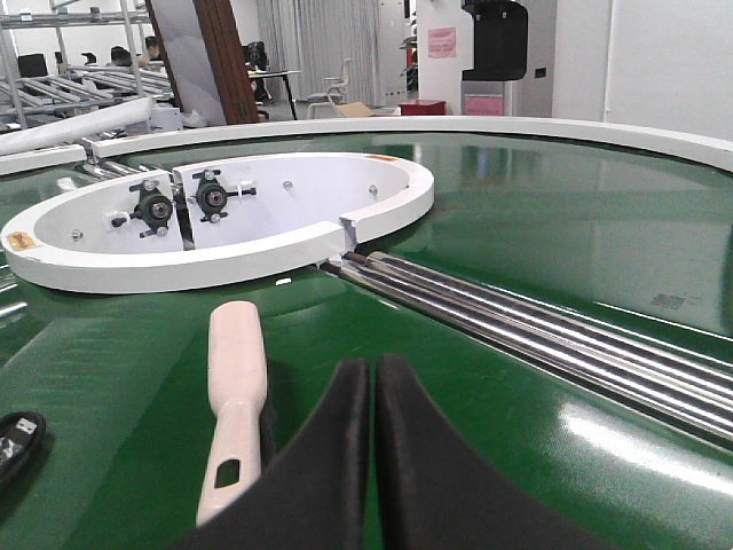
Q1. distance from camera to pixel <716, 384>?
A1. 40.8cm from the camera.

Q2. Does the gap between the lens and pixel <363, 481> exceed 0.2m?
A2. no

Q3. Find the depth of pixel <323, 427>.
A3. I'd say 8.7cm.

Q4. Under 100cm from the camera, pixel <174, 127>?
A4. no

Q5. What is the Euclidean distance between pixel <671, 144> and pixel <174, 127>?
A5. Best guess: 157.7cm.

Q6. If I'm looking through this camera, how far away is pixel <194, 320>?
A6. Depth: 56.3cm.

